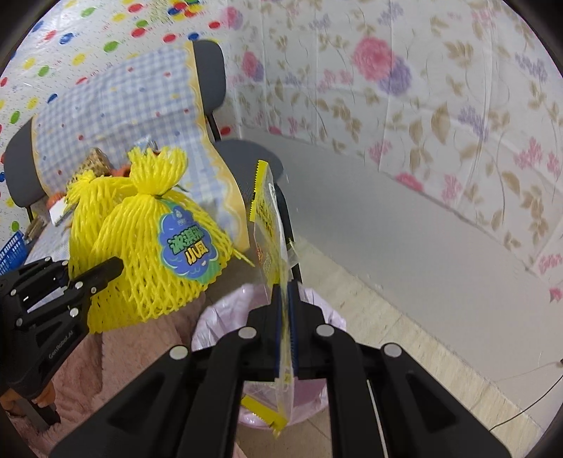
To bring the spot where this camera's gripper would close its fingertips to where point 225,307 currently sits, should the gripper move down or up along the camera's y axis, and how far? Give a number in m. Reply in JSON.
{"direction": "down", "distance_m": 0.097}

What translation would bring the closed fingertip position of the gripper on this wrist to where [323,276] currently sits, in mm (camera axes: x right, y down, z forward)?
(151, 100, 635)

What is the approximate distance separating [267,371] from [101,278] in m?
0.139

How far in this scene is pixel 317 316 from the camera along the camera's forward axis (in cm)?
9.2

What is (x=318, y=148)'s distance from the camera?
23.55 inches

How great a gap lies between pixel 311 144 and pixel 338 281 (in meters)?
0.469

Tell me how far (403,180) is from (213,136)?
21.42 inches

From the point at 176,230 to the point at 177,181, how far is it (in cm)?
4.2

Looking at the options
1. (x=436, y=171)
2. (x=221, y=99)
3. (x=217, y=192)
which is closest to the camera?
(x=217, y=192)

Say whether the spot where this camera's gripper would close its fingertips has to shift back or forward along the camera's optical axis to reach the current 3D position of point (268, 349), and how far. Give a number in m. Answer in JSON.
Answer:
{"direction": "back", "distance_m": 0.056}

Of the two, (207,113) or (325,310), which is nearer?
(325,310)

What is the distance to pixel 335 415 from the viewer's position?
0.042 m

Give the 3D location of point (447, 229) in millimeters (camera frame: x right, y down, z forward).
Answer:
(374, -19, 382)

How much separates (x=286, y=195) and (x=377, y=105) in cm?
52.5

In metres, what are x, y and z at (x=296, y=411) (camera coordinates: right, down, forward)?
(0.023, 0.255, 0.245)

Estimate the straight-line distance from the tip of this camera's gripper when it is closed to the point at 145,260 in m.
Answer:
0.112

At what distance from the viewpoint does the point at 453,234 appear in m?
0.373

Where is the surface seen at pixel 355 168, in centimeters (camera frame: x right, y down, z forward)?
(19.6, -18.3, 53.1)

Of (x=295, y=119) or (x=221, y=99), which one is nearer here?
(x=221, y=99)

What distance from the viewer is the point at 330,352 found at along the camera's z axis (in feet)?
0.221

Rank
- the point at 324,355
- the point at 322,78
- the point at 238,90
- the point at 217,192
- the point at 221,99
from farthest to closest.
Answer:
1. the point at 238,90
2. the point at 221,99
3. the point at 322,78
4. the point at 217,192
5. the point at 324,355

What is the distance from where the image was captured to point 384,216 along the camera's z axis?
526mm

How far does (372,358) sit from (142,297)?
0.169 meters

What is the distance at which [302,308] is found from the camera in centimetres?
9.6

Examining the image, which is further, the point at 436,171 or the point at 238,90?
the point at 238,90

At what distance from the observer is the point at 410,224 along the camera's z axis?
18.35 inches

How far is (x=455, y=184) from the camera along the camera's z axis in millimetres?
324
